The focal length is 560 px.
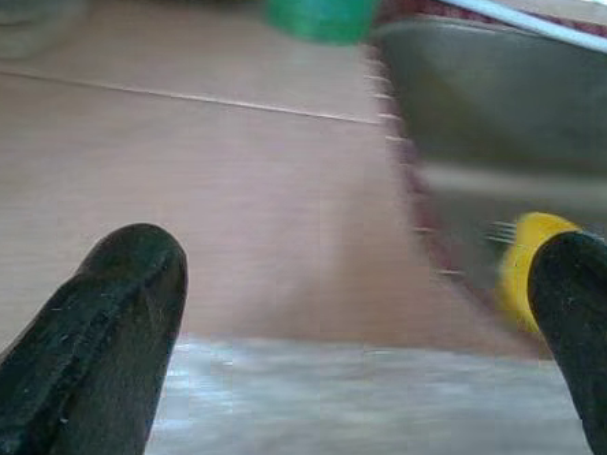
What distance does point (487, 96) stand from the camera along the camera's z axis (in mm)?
433

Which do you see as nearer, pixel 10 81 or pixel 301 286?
pixel 301 286

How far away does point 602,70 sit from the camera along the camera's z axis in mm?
420

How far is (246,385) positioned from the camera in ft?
0.404

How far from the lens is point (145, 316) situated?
8.1cm

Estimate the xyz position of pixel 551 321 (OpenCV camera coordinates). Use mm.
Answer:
(43, 17, 95)

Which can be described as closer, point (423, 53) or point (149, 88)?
point (149, 88)

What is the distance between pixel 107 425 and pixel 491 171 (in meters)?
0.455

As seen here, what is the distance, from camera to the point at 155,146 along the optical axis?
0.210m

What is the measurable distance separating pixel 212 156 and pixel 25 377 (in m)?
0.156

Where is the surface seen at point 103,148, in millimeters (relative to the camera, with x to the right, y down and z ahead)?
(-73, -29, 204)

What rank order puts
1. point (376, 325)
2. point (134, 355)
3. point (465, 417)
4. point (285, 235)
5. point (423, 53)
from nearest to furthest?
point (134, 355) → point (465, 417) → point (376, 325) → point (285, 235) → point (423, 53)

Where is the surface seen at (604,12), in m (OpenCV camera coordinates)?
(0.254, -0.181, 0.451)

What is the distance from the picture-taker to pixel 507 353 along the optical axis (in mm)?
160

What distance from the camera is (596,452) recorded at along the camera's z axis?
0.080 m

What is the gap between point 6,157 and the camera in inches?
7.55

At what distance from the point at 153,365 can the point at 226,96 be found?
178mm

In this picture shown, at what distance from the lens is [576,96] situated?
436 mm

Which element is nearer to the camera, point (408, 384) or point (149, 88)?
point (408, 384)

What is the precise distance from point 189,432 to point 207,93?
0.543 ft

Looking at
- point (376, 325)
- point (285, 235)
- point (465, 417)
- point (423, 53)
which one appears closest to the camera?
point (465, 417)

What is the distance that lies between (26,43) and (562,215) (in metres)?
0.430

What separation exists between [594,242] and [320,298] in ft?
0.295
